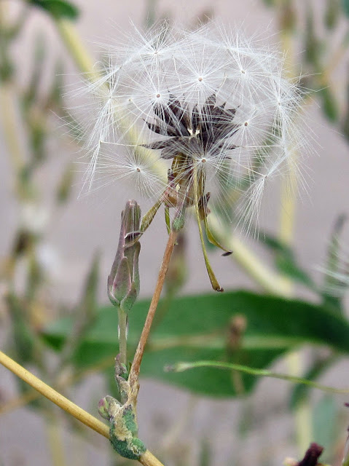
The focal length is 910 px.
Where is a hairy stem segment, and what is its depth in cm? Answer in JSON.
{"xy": [151, 311], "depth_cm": 8.7}
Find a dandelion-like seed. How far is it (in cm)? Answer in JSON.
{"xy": [195, 121], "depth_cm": 9.5}
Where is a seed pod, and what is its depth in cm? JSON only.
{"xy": [127, 259], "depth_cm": 9.2}
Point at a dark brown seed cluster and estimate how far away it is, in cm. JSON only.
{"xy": [193, 129], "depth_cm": 9.5}
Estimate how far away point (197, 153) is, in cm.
9.4
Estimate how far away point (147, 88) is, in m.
0.103
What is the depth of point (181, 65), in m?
0.106
